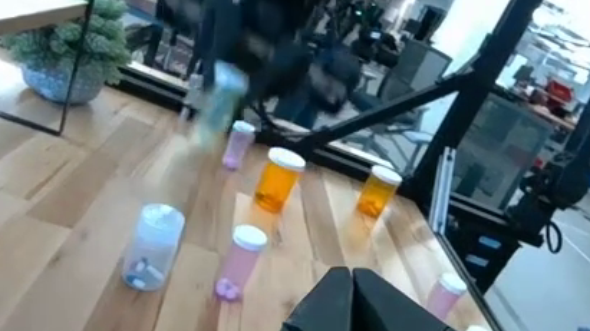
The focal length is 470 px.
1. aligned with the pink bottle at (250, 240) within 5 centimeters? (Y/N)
N
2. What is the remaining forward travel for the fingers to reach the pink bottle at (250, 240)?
around 24.8 centimeters
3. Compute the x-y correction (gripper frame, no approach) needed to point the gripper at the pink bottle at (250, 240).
left by 6.4 centimeters, then down by 9.5 centimeters
